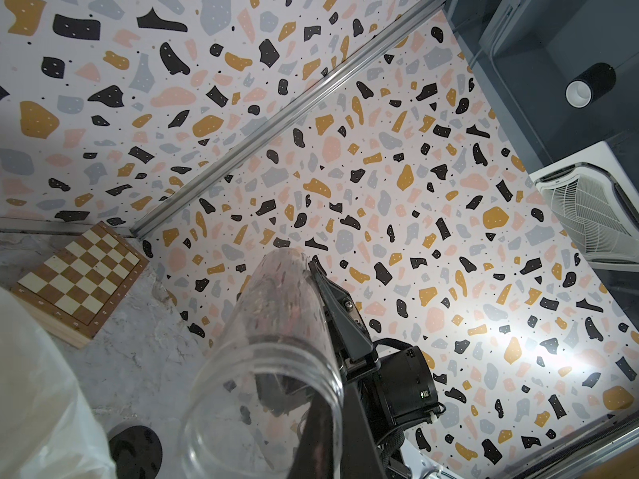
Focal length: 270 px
the spot at pixel (449, 180)–the chessboard at (81, 282) distance	78.7 cm
spatial distance the spot at pixel (455, 171) to the spot at pixel (288, 86)	44.7 cm
the spot at pixel (288, 86) rearward offset from the chessboard at (81, 282)	13.8 cm
which farther the spot at pixel (113, 38) or the spot at pixel (78, 336)	the spot at pixel (78, 336)
